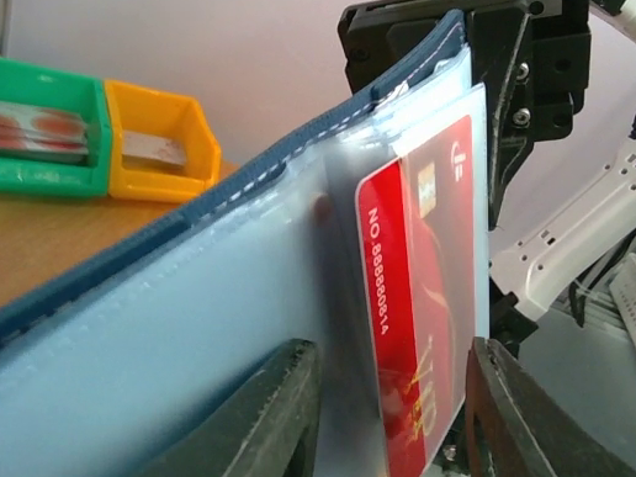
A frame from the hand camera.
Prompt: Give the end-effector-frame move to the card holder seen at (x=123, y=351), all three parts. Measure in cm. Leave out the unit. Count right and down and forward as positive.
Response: (-3.6, -2.5, -2.3)

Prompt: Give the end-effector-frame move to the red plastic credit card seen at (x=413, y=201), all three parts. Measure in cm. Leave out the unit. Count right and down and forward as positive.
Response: (0.4, -3.1, 1.1)

